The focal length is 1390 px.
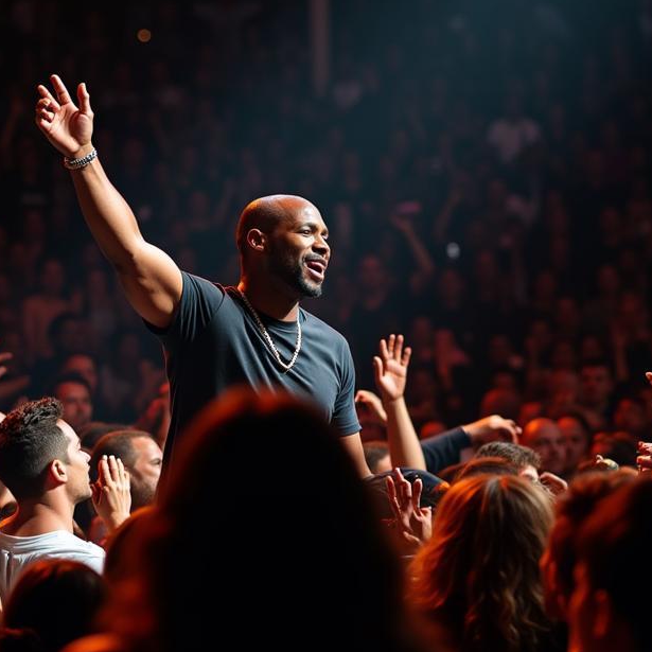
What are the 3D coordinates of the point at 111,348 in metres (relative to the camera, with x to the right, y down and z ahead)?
(-1.31, 0.14, 8.50)

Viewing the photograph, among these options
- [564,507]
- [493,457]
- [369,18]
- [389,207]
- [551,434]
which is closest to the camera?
[564,507]

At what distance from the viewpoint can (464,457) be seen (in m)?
6.60

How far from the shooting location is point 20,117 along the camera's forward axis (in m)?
10.3

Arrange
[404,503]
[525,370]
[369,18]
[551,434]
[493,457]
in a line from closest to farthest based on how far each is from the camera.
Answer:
1. [404,503]
2. [493,457]
3. [551,434]
4. [525,370]
5. [369,18]

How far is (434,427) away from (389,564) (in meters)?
5.37

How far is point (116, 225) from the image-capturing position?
11.2 ft

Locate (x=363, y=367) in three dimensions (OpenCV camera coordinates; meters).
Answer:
(0.24, 0.26, 8.90)

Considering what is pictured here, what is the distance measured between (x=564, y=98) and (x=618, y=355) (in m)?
3.93

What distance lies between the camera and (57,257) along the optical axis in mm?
9470

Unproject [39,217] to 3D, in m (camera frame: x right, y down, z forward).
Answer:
(-1.93, -0.73, 9.34)

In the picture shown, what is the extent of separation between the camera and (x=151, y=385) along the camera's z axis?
807 cm

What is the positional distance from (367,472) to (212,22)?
8621mm

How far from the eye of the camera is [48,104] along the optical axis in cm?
353

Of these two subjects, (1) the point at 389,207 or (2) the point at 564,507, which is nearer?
(2) the point at 564,507

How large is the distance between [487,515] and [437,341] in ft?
19.8

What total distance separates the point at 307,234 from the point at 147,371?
438 cm

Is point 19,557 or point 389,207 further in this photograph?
point 389,207

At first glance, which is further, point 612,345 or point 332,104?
point 332,104

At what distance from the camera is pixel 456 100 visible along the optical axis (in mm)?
11407

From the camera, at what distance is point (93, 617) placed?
7.36ft

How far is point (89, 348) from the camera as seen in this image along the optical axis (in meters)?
8.17

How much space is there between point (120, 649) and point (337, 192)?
873cm
